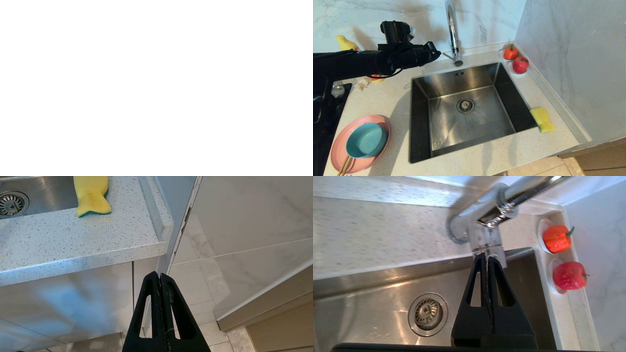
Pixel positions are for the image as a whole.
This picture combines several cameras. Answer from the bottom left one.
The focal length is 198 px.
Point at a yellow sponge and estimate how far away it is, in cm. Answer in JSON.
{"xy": [92, 194], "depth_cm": 32.2}
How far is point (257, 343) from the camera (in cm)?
90.8
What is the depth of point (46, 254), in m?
0.286
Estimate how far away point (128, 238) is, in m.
0.302
